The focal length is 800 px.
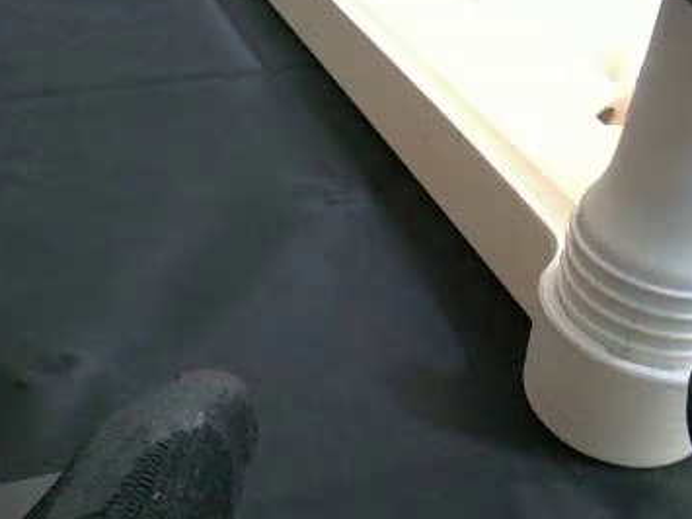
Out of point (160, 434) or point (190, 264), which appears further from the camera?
point (190, 264)

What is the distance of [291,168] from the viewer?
285 millimetres

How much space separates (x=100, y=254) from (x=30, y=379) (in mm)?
53

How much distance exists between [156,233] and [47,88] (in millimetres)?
111

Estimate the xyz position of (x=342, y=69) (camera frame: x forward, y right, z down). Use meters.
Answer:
(0.329, -0.001, -0.077)

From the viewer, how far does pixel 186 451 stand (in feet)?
0.258

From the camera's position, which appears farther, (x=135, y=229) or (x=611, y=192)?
(x=135, y=229)

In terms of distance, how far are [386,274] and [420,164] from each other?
0.052m

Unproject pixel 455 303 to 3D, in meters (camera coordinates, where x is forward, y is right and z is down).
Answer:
(0.229, 0.032, 0.013)

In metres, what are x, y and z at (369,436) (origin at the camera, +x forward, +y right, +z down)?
(0.191, 0.006, 0.043)

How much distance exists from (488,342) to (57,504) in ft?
0.528

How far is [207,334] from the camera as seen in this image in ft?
0.712

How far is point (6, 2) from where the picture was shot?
0.395 m

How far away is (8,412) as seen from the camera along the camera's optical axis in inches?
7.56

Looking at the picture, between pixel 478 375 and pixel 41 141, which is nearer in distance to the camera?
pixel 478 375

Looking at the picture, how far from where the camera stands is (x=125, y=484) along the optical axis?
71 millimetres

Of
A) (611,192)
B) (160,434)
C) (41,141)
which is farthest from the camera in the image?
(41,141)

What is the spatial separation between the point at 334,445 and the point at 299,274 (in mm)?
66

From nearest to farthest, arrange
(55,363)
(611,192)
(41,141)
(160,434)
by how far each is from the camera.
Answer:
1. (160,434)
2. (611,192)
3. (55,363)
4. (41,141)

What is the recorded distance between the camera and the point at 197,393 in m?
0.089

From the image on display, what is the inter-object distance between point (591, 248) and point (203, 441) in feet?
0.348

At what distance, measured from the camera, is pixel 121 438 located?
77 millimetres

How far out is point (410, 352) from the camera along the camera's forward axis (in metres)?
0.214
